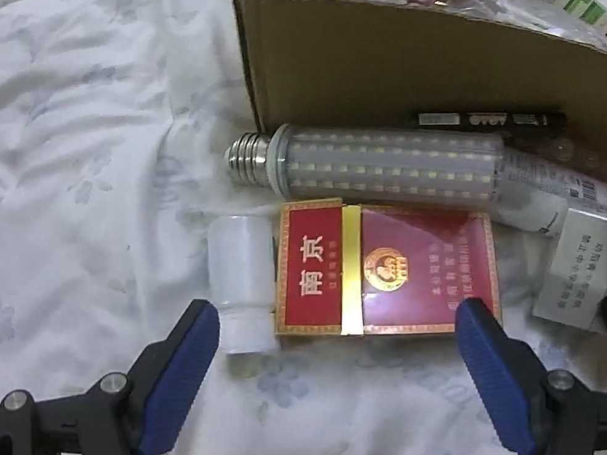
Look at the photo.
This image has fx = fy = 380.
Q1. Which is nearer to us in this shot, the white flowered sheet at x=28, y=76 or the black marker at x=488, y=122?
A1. the black marker

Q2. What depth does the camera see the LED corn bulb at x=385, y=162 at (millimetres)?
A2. ~147 millimetres

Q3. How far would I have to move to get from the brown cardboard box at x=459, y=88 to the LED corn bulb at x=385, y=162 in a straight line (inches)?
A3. ~1.7 inches

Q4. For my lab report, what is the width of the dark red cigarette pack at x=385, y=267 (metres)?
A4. ~0.051 metres

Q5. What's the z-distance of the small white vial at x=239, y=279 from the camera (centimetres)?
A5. ~14.1 centimetres

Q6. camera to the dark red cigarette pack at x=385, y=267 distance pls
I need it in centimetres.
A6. ~14.8 centimetres

